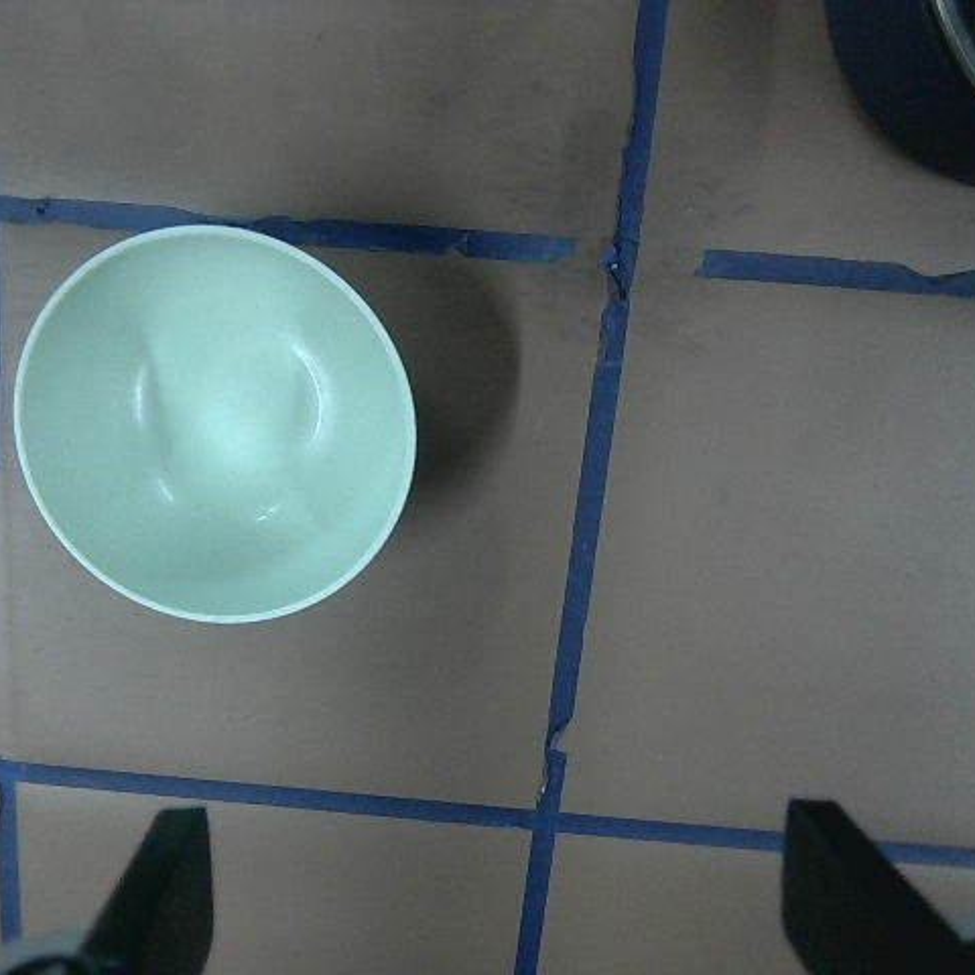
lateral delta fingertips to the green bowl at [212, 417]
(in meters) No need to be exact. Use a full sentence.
The side-to-side move that centers the gripper on the green bowl at [212, 417] is 0.09 m left.
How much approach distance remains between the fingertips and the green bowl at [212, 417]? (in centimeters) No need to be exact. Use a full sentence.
The forward offset of the green bowl at [212, 417] from the gripper's fingertips along the approach axis is 21 cm.
